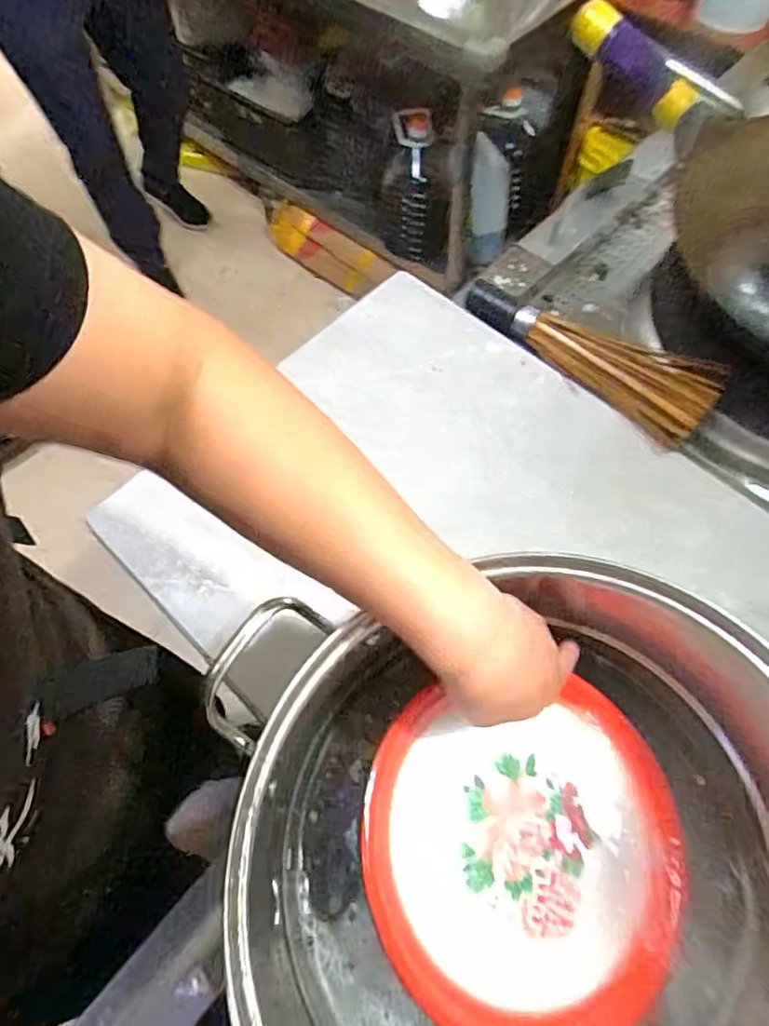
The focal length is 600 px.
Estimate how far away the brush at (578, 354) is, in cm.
67.5
